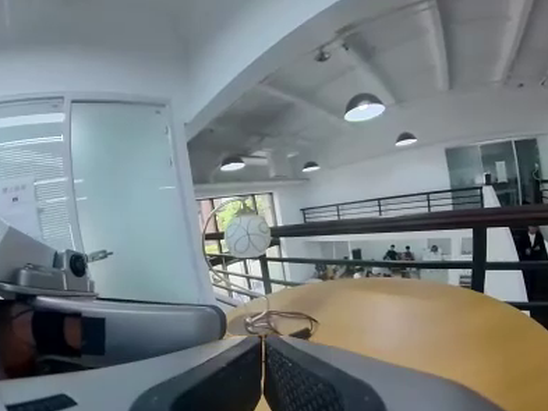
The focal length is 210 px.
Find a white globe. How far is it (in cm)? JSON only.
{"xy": [247, 236], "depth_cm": 54.2}
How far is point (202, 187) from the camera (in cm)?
471.3
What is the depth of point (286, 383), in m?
0.081
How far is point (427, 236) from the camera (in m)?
4.726
